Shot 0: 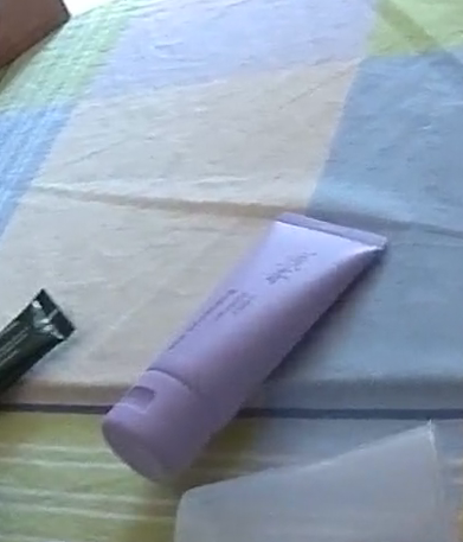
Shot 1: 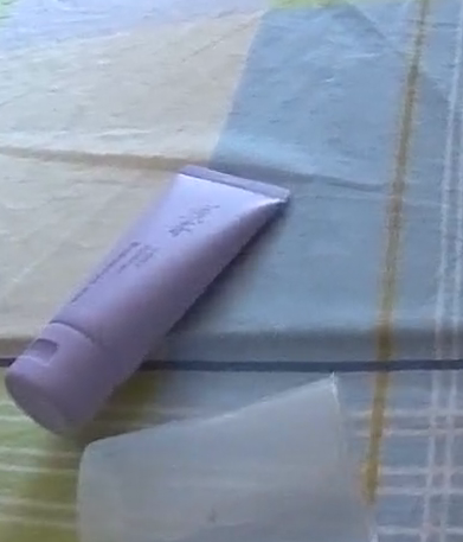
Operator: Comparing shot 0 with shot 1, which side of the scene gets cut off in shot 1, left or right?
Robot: left
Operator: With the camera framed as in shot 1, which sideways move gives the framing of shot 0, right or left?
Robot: left
